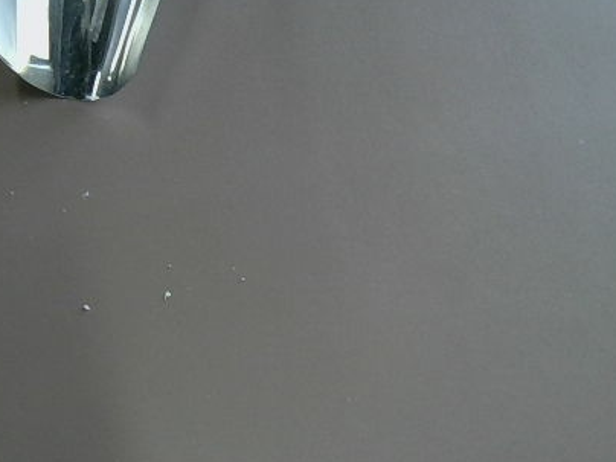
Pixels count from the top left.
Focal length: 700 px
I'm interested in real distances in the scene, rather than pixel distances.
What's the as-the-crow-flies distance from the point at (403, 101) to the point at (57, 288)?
0.196 meters

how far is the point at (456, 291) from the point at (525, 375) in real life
0.054 meters

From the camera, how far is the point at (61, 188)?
0.343 meters

